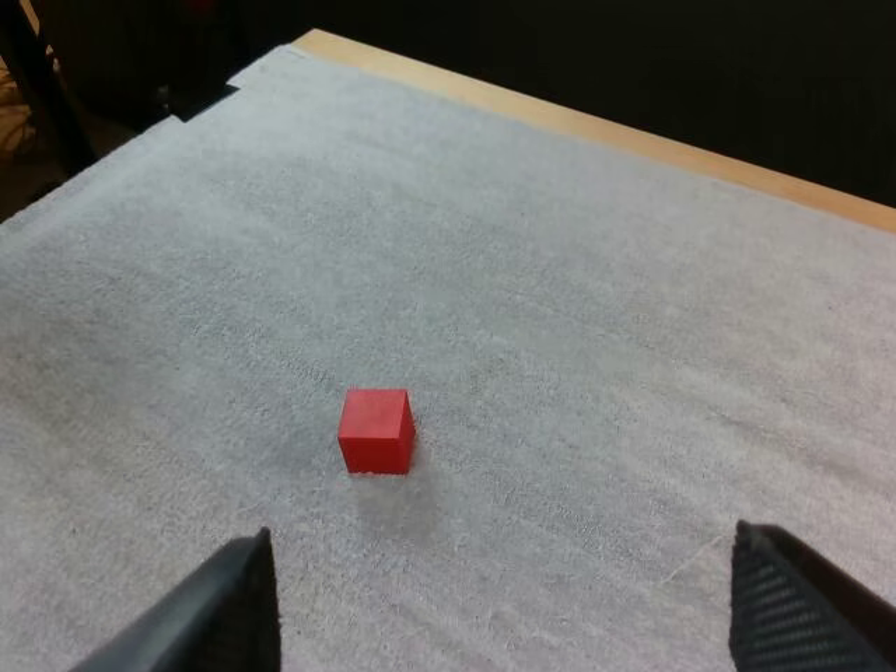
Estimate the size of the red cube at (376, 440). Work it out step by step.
Actual size ≈ 5.2 cm
Edge pixels: (376, 389), (376, 472)
Size in pixels = 472 - 389 = 83 px
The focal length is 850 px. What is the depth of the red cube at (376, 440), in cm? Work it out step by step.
Distance = focal length · actual size / size in pixels = 850 · 5.2 / 83 = 53.3 cm
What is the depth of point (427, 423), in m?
0.564
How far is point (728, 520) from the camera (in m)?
0.497
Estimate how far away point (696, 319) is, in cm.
60.3
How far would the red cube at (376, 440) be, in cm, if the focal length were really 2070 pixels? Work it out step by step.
Distance = focal length · actual size / size in pixels = 2070 · 5.2 / 83 = 129.7 cm
